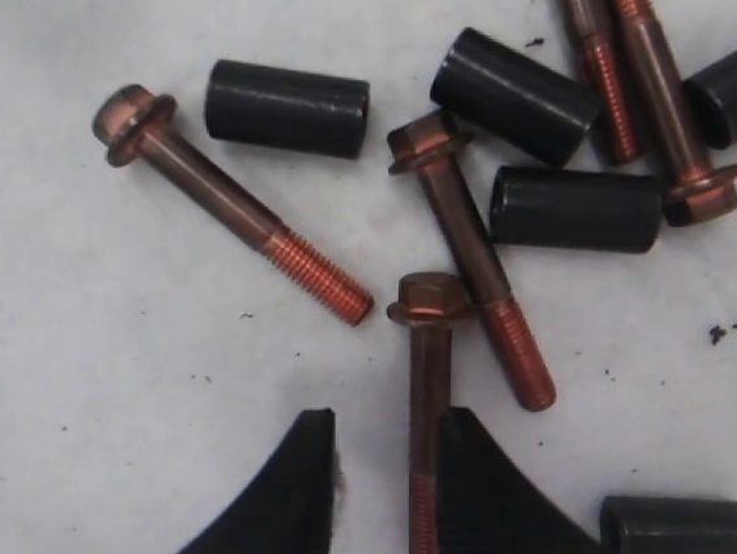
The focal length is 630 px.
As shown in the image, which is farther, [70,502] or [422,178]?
[70,502]

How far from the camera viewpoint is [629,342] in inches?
6.51

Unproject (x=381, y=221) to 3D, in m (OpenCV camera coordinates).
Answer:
(0.003, -0.014, 0.161)

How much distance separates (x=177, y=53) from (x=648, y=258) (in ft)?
0.423

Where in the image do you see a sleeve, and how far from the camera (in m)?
(287,105), 0.136 m

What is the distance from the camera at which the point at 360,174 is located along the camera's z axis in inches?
6.27

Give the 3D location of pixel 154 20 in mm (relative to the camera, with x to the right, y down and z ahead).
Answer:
(-52, -63, 154)

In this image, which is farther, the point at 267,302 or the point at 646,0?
the point at 267,302

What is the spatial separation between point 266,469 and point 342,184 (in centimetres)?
8.5

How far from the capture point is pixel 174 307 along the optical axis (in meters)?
0.165

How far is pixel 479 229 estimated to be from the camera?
14.9 centimetres

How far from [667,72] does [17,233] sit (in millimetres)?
162

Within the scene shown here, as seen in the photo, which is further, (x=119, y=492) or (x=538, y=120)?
(x=119, y=492)

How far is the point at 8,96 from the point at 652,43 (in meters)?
0.154

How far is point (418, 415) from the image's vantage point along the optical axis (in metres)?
0.152

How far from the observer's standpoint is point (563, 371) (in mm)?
167

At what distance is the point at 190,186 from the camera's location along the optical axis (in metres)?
0.144

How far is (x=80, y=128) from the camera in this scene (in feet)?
0.521
